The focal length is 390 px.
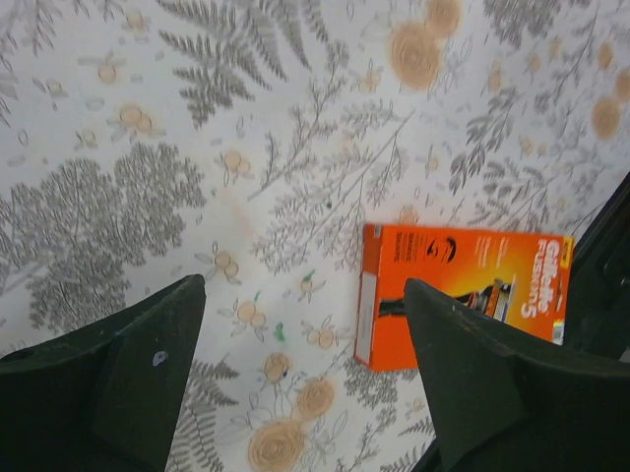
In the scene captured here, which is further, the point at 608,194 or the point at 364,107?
the point at 608,194

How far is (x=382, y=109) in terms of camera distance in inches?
10.58

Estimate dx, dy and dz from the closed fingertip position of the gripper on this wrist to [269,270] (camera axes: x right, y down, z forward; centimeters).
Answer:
(-2.3, 0.2, 9.9)

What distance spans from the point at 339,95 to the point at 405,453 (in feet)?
0.906

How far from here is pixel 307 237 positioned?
0.841 feet

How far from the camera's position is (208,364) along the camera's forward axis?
0.239 meters

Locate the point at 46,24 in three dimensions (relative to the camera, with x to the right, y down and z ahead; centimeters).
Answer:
(-13.2, -10.9, 19.3)

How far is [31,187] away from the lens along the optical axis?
19.7 cm

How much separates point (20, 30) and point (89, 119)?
0.049m

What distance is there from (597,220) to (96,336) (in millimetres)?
433

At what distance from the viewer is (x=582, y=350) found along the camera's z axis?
376mm

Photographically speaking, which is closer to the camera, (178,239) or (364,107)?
(178,239)

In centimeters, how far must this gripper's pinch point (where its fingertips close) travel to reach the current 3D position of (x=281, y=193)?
10.9

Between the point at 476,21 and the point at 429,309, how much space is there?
273 mm

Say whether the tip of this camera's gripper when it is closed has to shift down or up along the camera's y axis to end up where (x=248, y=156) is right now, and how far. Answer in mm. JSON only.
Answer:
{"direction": "up", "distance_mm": 69}

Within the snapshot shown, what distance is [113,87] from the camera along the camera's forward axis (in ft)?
0.677

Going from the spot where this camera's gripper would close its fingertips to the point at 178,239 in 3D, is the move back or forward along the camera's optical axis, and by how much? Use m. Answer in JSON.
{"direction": "forward", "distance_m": 0.076}

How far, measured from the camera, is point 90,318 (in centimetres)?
21.2

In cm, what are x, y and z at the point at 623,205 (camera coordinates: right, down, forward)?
(31.5, -3.4, 37.9)

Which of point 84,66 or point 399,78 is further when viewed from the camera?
point 399,78

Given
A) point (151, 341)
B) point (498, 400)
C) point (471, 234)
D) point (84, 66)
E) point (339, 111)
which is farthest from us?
point (471, 234)

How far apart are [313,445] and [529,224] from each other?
254mm

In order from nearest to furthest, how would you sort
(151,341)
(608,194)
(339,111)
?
(151,341), (339,111), (608,194)

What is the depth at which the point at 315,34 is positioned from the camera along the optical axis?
246 millimetres

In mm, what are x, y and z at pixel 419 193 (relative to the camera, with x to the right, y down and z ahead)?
(84, -34, 287)

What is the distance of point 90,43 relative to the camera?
0.200 metres

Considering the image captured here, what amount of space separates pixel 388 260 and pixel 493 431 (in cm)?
17.7
